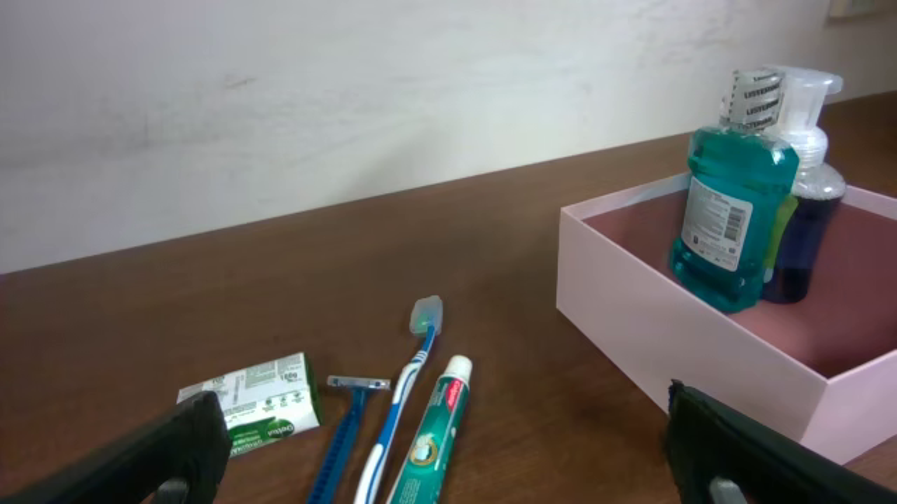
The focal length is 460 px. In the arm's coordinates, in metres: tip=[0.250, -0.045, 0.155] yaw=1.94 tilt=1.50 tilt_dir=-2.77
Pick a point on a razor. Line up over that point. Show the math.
Razor: pixel (351, 419)
Where the gripper would land: below the image
Offset right in the image ~ -0.080 m
Offset up in the image ~ 0.138 m
Image right, in the arm's axes = (cos(yaw), sin(yaw)) = (cos(1.94), sin(1.94)) = (-0.361, 0.933)
Image up, in the arm's axes = (-sin(yaw), cos(yaw)) = (-0.933, -0.361)
Move = offset right * image right + offset up * image up = -0.080 * (-0.361, 0.933) + 0.138 * (-0.933, -0.361) = (-0.100, -0.124) m
Target = tip + move = (0.250, -0.045) + (-0.100, -0.124) = (0.150, -0.169) m
Distance to move = sqrt((-0.100)**2 + (-0.124)**2) = 0.159 m
Already lined up (within 0.02 m)? 0.159 >= 0.02, so no
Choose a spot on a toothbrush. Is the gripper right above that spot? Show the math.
Toothbrush: pixel (407, 371)
Where the gripper would land: below the image
Offset right in the image ~ -0.044 m
Offset up in the image ~ 0.169 m
Image right, in the arm's axes = (cos(yaw), sin(yaw)) = (cos(1.94), sin(1.94)) = (-0.361, 0.933)
Image up, in the arm's axes = (-sin(yaw), cos(yaw)) = (-0.933, -0.361)
Move = offset right * image right + offset up * image up = -0.044 * (-0.361, 0.933) + 0.169 * (-0.933, -0.361) = (-0.142, -0.102) m
Target = tip + move = (0.250, -0.045) + (-0.142, -0.102) = (0.108, -0.147) m
Distance to move = sqrt((-0.142)**2 + (-0.102)**2) = 0.175 m
Lined up (within 0.02 m)? 0.175 >= 0.02, so no
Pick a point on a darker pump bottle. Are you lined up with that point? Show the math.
Darker pump bottle: pixel (806, 230)
Where the gripper would land: below the image
Offset right in the image ~ 0.250 m
Offset up in the image ~ 0.223 m
Image right, in the arm's axes = (cos(yaw), sin(yaw)) = (cos(1.94), sin(1.94)) = (-0.361, 0.933)
Image up, in the arm's axes = (-sin(yaw), cos(yaw)) = (-0.933, -0.361)
Move = offset right * image right + offset up * image up = 0.250 * (-0.361, 0.933) + 0.223 * (-0.933, -0.361) = (-0.298, 0.153) m
Target = tip + move = (0.250, -0.045) + (-0.298, 0.153) = (-0.048, 0.108) m
Distance to move = sqrt((-0.298)**2 + 0.153**2) = 0.335 m
Lined up (within 0.02 m)? 0.335 >= 0.02, so no
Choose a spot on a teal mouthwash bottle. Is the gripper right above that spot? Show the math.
Teal mouthwash bottle: pixel (729, 210)
Where the gripper would land: below the image
Offset right in the image ~ 0.194 m
Offset up in the image ~ 0.227 m
Image right, in the arm's axes = (cos(yaw), sin(yaw)) = (cos(1.94), sin(1.94)) = (-0.361, 0.933)
Image up, in the arm's axes = (-sin(yaw), cos(yaw)) = (-0.933, -0.361)
Move = offset right * image right + offset up * image up = 0.194 * (-0.361, 0.933) + 0.227 * (-0.933, -0.361) = (-0.282, 0.099) m
Target = tip + move = (0.250, -0.045) + (-0.282, 0.099) = (-0.032, 0.054) m
Distance to move = sqrt((-0.282)**2 + 0.099**2) = 0.299 m
Lined up (within 0.02 m)? 0.299 >= 0.02, so no
